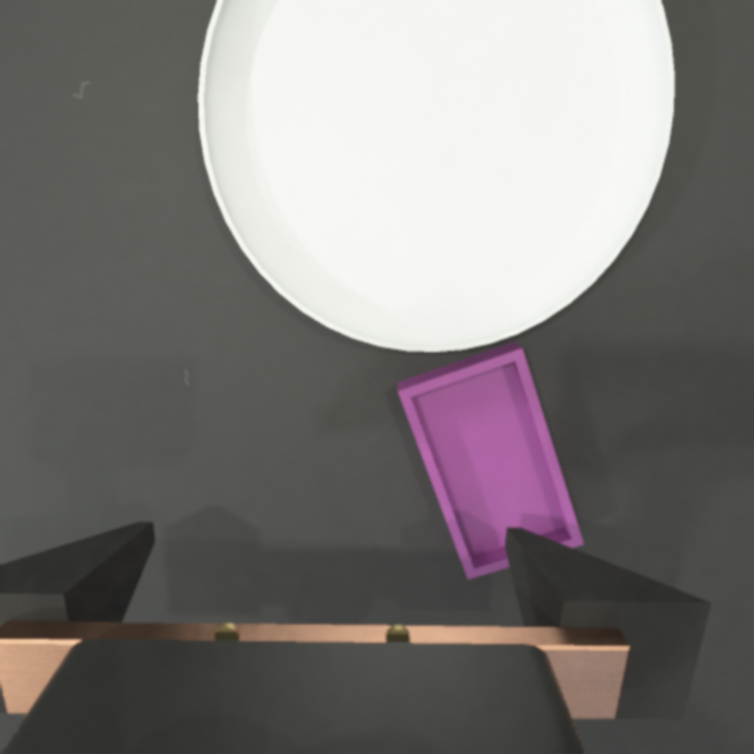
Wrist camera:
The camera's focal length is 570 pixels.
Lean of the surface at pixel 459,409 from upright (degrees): 90 degrees
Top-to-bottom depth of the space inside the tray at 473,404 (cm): 0.8cm
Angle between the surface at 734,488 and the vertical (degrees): 90 degrees
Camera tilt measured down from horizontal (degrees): 76 degrees
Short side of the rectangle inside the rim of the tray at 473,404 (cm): 3.5cm
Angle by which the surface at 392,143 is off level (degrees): 0 degrees
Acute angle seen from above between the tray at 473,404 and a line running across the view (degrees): 70 degrees
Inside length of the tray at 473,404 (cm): 6.5cm
